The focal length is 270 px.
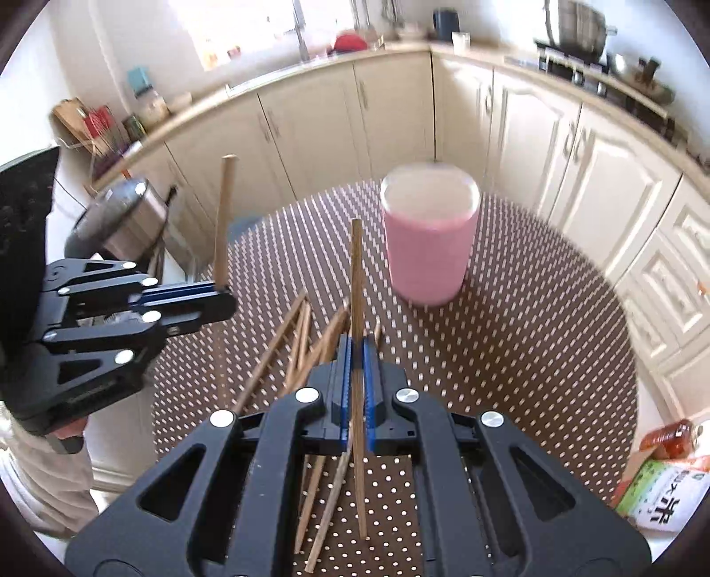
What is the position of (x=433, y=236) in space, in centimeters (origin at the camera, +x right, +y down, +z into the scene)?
(5.3, -2.6, 18.3)

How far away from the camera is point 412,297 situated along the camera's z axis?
264 millimetres

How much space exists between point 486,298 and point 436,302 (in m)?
0.06

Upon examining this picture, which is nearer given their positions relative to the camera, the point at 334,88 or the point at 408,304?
the point at 408,304

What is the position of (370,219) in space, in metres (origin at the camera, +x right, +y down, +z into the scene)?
(0.017, -0.072, 0.356)

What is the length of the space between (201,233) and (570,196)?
162.1 cm

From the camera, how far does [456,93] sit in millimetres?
1049

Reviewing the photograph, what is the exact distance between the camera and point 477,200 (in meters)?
0.20

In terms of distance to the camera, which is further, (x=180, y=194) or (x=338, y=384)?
(x=180, y=194)

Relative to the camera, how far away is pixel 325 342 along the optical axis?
26.1cm

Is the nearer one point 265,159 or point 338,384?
point 338,384

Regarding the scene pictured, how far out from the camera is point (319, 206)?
39.0 cm

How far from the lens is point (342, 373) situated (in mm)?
93

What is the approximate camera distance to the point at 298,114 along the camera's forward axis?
1007 millimetres

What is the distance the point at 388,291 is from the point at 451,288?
6.9 cm

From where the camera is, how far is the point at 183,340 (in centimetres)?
28.6

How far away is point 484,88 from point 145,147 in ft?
4.68

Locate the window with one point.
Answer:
(249, 31)
